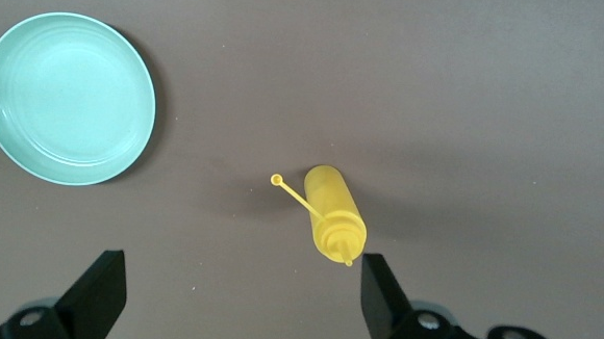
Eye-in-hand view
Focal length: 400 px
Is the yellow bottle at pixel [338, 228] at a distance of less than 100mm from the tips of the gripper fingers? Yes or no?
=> no
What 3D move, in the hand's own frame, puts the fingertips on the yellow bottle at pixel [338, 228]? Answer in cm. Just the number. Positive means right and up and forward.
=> [6.8, -5.7, 17.1]
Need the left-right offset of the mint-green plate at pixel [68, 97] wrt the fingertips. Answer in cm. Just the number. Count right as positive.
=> -22.8
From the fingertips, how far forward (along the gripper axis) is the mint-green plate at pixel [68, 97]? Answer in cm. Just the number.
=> 31.8
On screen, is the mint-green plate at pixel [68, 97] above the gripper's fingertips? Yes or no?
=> yes
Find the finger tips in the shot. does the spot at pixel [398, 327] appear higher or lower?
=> lower
